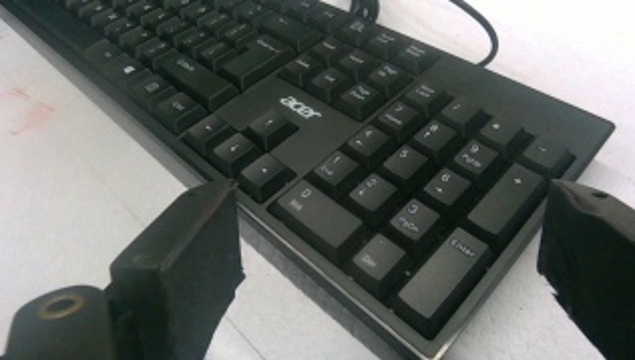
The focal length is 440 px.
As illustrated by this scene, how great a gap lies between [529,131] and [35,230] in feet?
0.69

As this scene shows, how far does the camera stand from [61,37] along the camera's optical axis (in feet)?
0.89

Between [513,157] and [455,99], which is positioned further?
[455,99]

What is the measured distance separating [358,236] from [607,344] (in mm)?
88

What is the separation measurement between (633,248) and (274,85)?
0.17 m

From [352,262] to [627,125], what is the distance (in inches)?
6.27

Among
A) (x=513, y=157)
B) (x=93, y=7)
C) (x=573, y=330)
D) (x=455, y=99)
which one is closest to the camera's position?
(x=573, y=330)

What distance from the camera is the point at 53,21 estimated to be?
28.6 cm

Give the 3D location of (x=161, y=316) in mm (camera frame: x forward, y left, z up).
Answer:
(69, 24, -21)

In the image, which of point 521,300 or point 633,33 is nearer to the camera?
point 521,300

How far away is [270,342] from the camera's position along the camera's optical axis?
0.15 m

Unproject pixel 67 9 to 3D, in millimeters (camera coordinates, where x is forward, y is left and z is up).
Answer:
(299, 164, 112)

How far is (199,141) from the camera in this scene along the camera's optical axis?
0.19 metres

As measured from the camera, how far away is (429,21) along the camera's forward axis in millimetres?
275

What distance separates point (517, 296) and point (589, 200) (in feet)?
0.26

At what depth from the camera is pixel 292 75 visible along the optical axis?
0.21m

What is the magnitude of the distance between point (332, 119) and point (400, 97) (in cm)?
3.2

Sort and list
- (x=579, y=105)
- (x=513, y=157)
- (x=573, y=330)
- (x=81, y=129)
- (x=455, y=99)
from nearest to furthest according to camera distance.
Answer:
1. (x=573, y=330)
2. (x=513, y=157)
3. (x=455, y=99)
4. (x=579, y=105)
5. (x=81, y=129)

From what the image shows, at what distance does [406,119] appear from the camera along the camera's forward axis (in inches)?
7.15

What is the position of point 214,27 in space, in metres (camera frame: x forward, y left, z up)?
(0.251, 0.058, 0.086)

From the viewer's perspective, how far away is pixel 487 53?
0.25 meters

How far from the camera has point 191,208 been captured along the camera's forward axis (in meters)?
0.09

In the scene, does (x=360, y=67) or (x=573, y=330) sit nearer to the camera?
(x=573, y=330)
